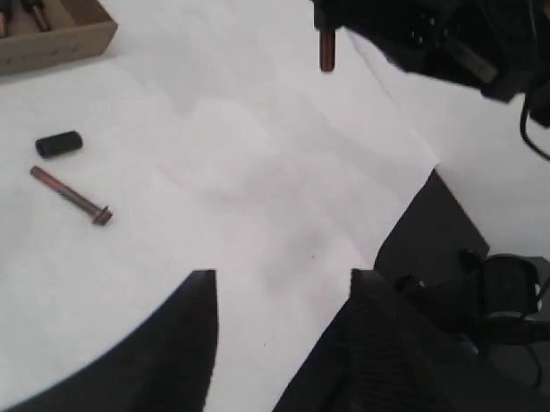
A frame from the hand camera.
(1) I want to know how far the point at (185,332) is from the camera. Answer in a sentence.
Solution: The depth is 8.6 cm.
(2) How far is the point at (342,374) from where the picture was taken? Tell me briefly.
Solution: 49.2 cm, roughly.
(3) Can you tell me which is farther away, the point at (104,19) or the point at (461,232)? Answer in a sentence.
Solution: The point at (461,232) is further away.
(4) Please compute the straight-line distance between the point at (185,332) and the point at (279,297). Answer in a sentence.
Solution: They're about 40.7 cm apart.
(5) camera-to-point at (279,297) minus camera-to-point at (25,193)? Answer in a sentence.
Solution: My estimate is 12.5 cm.
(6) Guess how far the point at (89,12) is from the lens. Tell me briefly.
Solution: Somewhere near 41.8 cm.
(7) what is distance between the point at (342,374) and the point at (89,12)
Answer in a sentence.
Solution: The distance is about 45.2 cm.
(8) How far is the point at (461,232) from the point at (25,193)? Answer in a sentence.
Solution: It comes to 68.0 cm.
